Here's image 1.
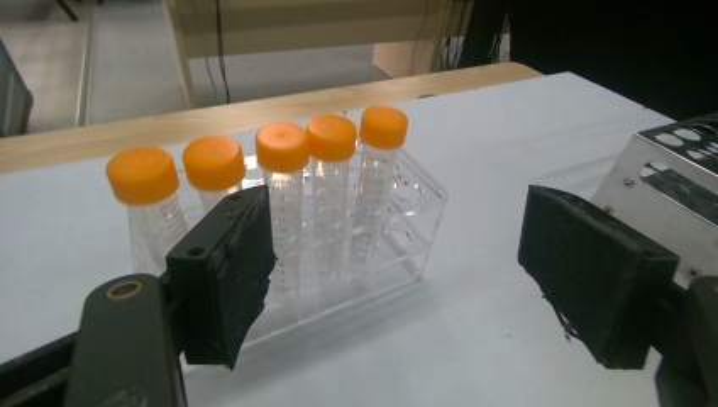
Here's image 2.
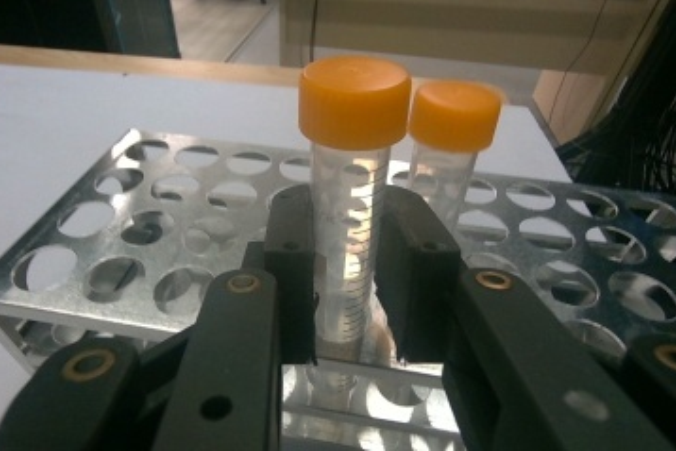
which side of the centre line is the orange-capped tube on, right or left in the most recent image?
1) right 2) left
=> 1
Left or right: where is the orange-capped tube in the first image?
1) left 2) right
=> 1
